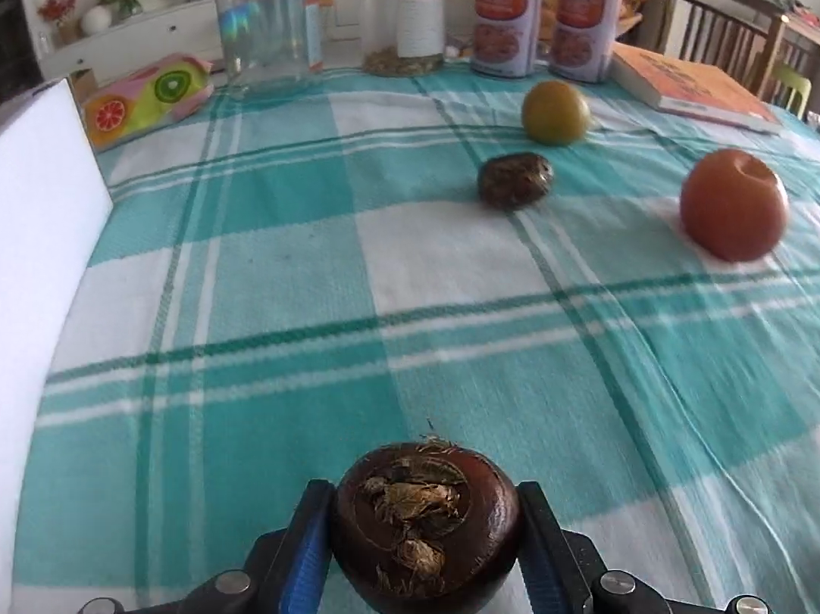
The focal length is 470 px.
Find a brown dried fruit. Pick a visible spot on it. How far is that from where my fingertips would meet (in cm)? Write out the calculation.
Where the fingertips would meet: pixel (420, 494), depth ≈ 13.1 cm
Brown dried fruit: pixel (424, 525), depth ≈ 9.5 cm
Forward = object depth − fingertip depth = 9.5 − 13.1 = -3.6 cm
Right of the fingertips ≈ 0.1 cm
Down from the fingertips ≈ -0.3 cm
Straight-line distance = √(forward² + right² + down²) = √((-3.6)² + 0.1² + (-0.3)²) = 3.6 cm
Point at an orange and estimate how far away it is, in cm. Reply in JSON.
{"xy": [555, 115], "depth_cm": 26.9}
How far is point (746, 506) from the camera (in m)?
0.140
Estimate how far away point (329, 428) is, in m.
0.159
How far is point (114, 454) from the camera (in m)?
0.148
